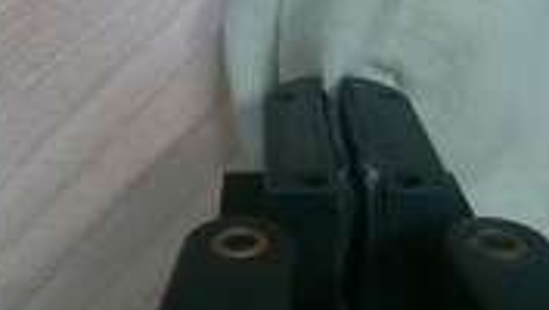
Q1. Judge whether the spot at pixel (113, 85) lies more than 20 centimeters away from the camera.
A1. no

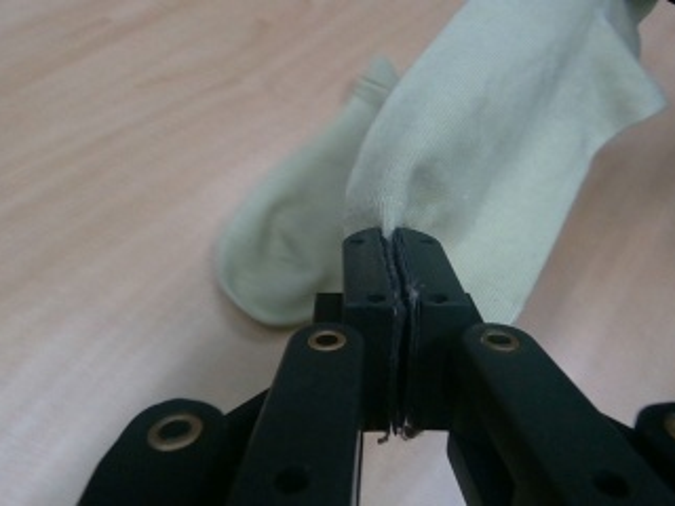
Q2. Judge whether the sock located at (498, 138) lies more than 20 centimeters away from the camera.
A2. no

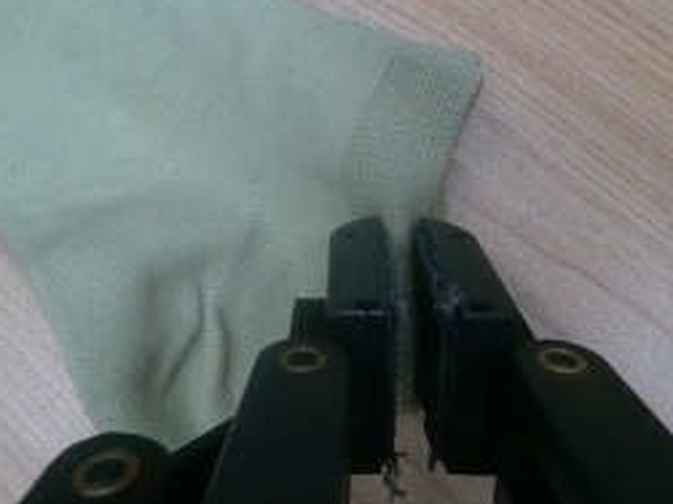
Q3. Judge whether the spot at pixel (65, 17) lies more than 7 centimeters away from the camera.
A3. yes

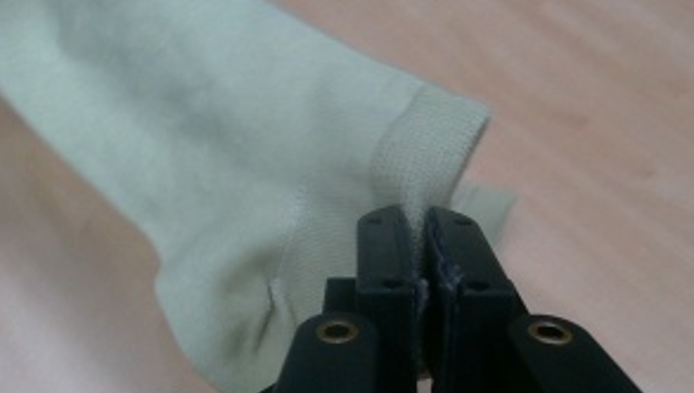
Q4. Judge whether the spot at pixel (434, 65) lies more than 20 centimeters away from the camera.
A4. yes

